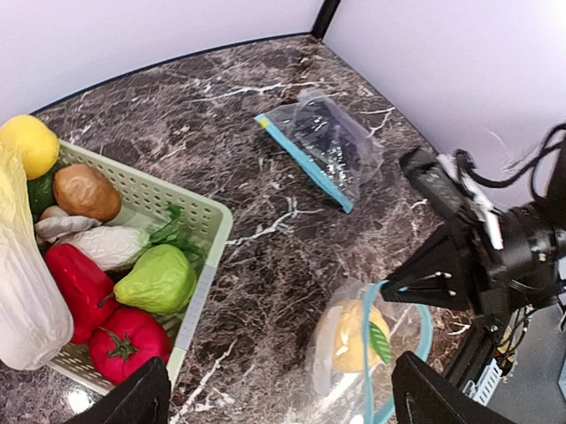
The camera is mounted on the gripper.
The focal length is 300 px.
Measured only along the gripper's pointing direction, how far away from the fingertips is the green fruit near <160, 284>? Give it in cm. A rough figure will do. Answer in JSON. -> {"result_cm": 15}
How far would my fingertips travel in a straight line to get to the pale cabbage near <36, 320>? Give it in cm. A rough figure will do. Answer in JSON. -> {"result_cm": 18}
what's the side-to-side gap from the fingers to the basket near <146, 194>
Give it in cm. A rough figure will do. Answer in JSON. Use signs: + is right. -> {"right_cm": -15}
